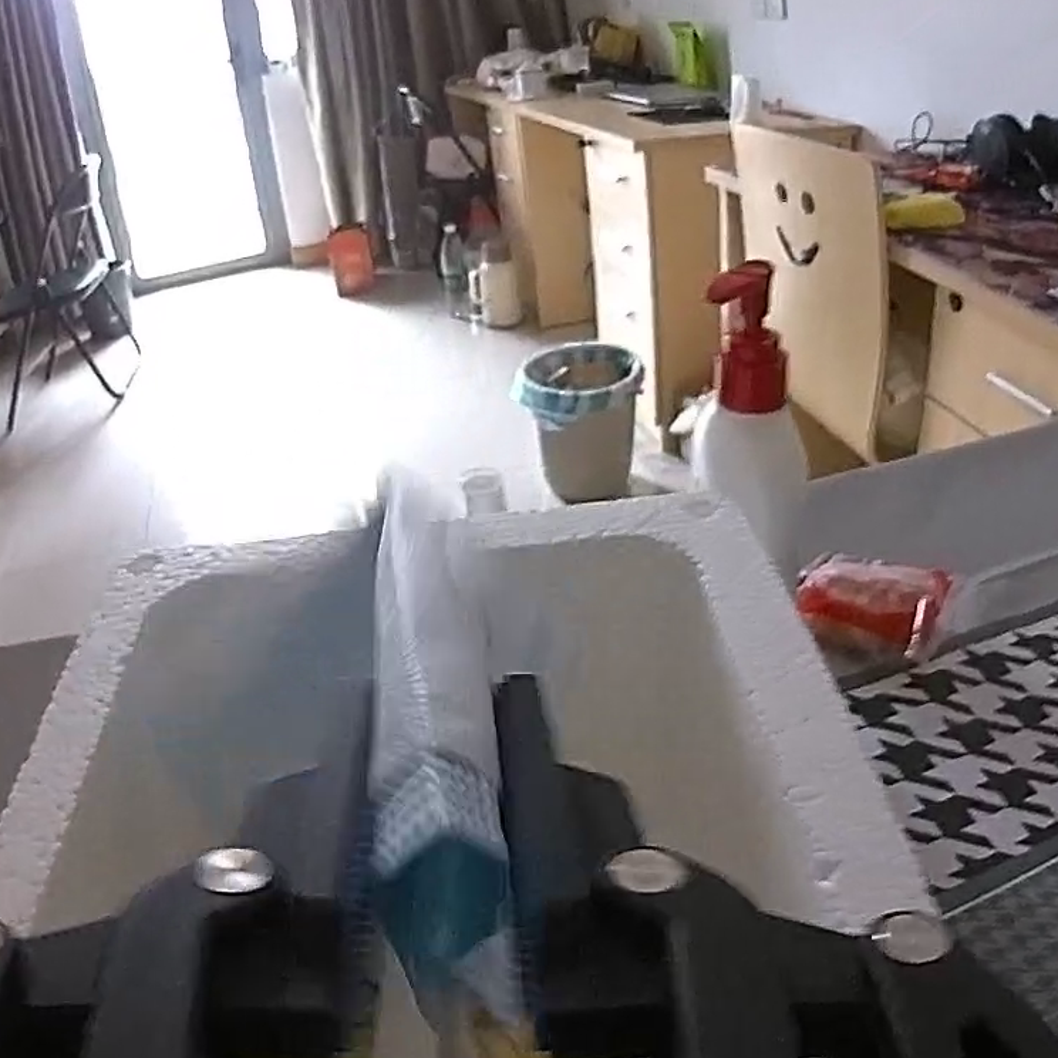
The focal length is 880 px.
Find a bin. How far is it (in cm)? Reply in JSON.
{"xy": [579, 413], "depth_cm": 175.8}
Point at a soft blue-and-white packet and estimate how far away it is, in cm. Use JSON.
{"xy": [430, 768], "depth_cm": 9.5}
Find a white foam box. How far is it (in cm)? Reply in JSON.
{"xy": [771, 626], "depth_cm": 18.9}
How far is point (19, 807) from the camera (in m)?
0.165
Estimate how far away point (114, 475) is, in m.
2.306
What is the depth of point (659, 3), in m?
2.519
